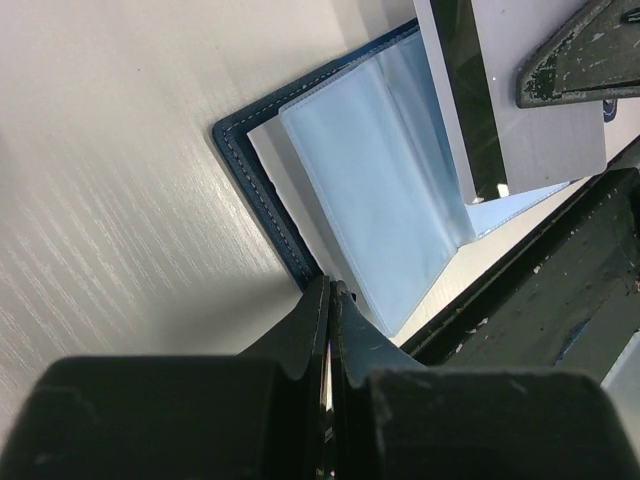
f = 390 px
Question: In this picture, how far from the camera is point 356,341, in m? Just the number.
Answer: 0.087

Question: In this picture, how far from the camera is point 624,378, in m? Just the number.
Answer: 0.303

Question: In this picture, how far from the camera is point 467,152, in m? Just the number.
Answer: 0.153

